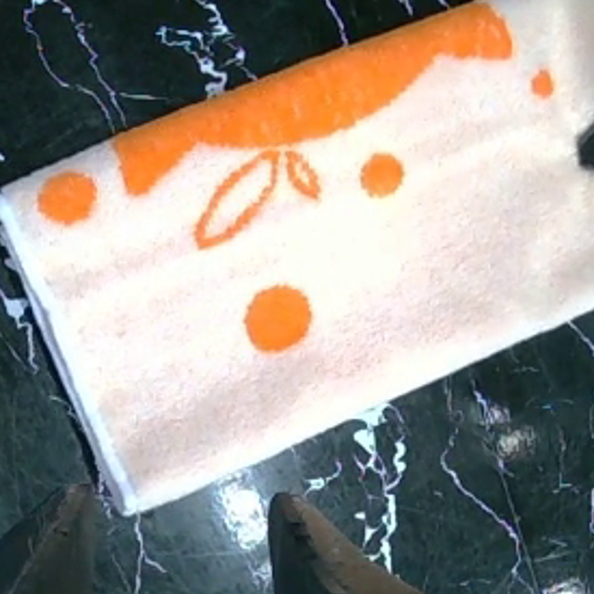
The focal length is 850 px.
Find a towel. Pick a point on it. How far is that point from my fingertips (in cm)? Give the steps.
Where the fingertips would meet: at (180, 510), depth ≈ 14.9 cm
Towel: at (309, 243), depth ≈ 30.9 cm
Forward = object depth - fingertip depth = 30.9 - 14.9 = 16.0 cm
Right of the fingertips ≈ 4.5 cm
Down from the fingertips ≈ -7.7 cm
Distance = √(forward² + right² + down²) = √(16.0² + 4.5² + (-7.7)²) = 18.3 cm
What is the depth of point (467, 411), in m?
0.360
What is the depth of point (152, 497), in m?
0.312
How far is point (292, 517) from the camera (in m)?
0.130
